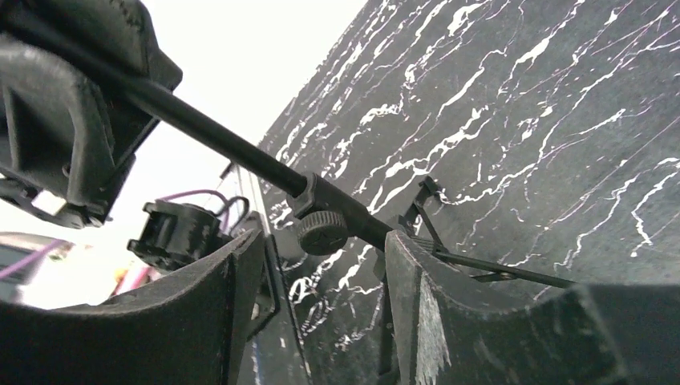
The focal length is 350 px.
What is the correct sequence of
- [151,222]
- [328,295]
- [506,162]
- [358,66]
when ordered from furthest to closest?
[358,66], [151,222], [328,295], [506,162]

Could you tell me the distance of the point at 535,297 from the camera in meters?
0.216

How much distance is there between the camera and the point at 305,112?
577 millimetres

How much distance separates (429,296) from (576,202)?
0.193 m

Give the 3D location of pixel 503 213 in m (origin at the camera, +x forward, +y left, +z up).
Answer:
(0.255, -0.120, -0.013)

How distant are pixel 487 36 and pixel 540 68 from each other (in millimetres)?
83

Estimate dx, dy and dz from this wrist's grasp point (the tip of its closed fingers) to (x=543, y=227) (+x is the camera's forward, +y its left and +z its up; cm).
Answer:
(8.1, -14.3, -0.3)

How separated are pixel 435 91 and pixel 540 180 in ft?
0.535

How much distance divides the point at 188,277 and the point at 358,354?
0.784 ft

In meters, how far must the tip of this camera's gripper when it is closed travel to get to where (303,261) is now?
0.267

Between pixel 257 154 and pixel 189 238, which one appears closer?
pixel 257 154

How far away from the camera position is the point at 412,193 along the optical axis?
32.8 centimetres

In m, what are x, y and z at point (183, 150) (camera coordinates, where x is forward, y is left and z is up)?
(0.670, 0.304, 0.088)

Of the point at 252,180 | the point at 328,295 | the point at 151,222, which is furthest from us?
the point at 252,180

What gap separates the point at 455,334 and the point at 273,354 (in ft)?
1.178

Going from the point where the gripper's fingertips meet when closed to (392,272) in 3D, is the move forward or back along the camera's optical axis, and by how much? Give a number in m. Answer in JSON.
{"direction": "back", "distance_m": 0.019}

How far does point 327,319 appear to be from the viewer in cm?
33.7

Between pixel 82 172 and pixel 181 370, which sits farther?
pixel 82 172

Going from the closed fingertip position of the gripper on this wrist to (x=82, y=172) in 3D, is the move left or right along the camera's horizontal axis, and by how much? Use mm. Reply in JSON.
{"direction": "left", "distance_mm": 80}

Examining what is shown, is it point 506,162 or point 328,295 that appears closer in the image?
point 506,162

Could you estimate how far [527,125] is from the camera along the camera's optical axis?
0.271m

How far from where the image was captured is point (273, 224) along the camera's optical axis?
494 mm

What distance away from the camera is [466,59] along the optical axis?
35.3 centimetres

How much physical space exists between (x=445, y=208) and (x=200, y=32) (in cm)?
50.0

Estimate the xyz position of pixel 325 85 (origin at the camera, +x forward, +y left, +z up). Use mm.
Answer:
(568, 25, 181)

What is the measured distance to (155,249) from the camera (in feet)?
1.225

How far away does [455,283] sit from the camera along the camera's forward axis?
0.086m
